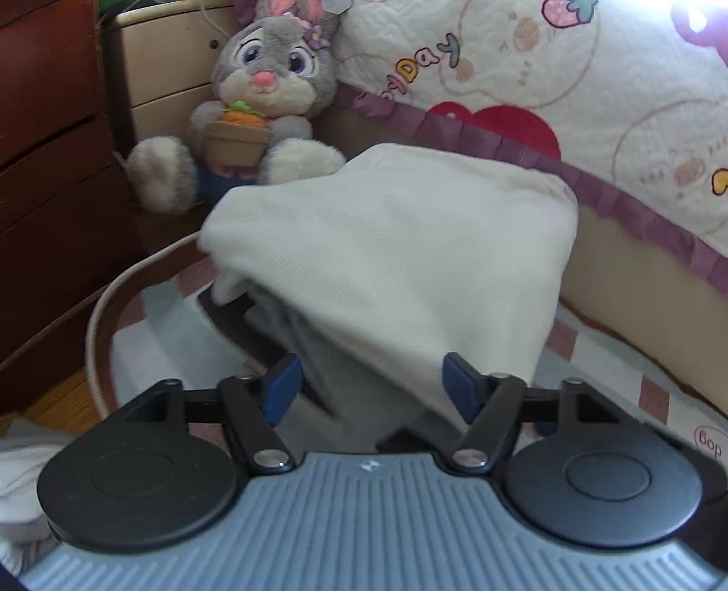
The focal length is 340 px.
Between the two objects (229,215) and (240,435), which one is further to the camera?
(229,215)

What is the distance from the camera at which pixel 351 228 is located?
217 millimetres

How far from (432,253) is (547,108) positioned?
1.009ft

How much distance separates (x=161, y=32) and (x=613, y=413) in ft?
2.131

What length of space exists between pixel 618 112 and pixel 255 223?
0.412 metres

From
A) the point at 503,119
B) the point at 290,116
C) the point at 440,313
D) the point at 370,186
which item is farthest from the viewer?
the point at 290,116

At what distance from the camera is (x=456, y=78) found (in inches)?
15.69

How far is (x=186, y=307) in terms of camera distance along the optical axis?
391 millimetres

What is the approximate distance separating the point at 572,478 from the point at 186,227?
0.536 m

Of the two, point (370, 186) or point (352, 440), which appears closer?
point (352, 440)

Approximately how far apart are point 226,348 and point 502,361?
30.8 centimetres

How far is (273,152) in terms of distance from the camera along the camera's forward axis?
0.412 m

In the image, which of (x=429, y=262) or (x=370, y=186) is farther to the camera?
(x=370, y=186)

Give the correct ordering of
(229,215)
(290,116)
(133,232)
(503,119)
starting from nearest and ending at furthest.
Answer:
(229,215)
(133,232)
(503,119)
(290,116)

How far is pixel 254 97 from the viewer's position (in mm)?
409

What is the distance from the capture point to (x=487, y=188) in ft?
0.975

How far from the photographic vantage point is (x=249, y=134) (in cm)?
39.5

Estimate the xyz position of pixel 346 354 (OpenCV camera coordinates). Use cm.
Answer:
(-1.1, 4.1, 19.1)

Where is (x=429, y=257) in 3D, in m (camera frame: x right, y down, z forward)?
(0.038, -0.016, 0.202)

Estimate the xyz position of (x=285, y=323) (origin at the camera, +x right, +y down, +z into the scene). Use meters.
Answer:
(-0.050, 0.025, 0.203)

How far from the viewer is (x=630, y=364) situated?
389 mm

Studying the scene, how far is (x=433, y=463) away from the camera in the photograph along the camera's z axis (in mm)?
60
